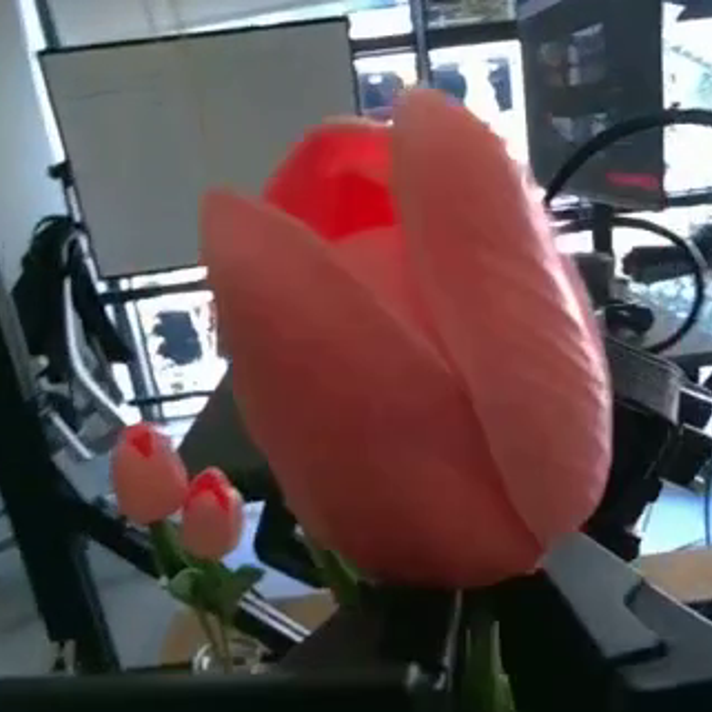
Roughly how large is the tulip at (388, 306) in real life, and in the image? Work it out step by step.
Physical size ≈ 6.1 cm
Endpoints: (302, 140), (526, 571)
Size in pixels = √((526 - 302)² + (571 - 140)²) = 486 px
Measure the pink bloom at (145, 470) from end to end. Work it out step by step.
Physical size ≈ 4.3 cm
Endpoints: (131, 426), (162, 518)
Size in pixels = √((162 - 131)² + (518 - 426)²) = 97 px
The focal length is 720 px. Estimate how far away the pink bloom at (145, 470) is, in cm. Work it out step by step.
Distance from the camera = focal length · physical size / size in pixels = 720 · 4.3 / 97 = 31.9 cm
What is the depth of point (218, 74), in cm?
283.2
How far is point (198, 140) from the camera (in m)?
2.872
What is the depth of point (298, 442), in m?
0.080
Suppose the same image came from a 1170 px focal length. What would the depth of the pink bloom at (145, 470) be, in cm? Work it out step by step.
Distance from the camera = focal length · physical size / size in pixels = 1170 · 4.3 / 97 = 51.9 cm
